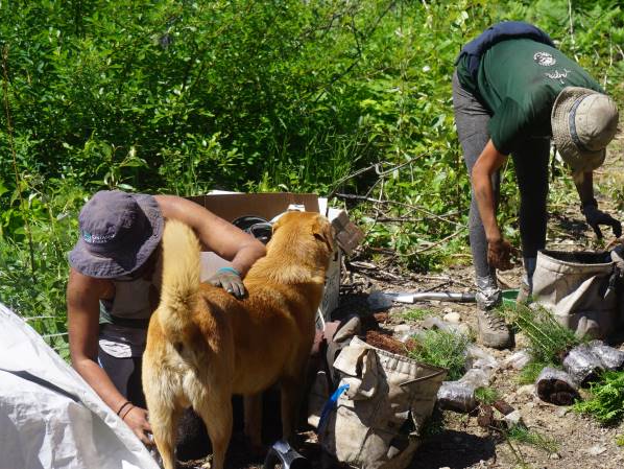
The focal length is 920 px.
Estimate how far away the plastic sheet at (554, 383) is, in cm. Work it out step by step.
Opposite edges: (534, 389), (579, 389)
True size ~ 21.7 cm
Apparent size = 579 - 534 = 45 px
Depth = focal length * true size / apparent size = 920 * 21.7 / 45 = 443.6 cm
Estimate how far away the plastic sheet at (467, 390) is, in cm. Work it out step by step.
Opposite edges: (440, 386), (489, 385)
True size ~ 23.6 cm
Apparent size = sqrt((489 - 440)**2 + (386 - 385)**2) = 49 px
Depth = focal length * true size / apparent size = 920 * 23.6 / 49 = 443.1 cm
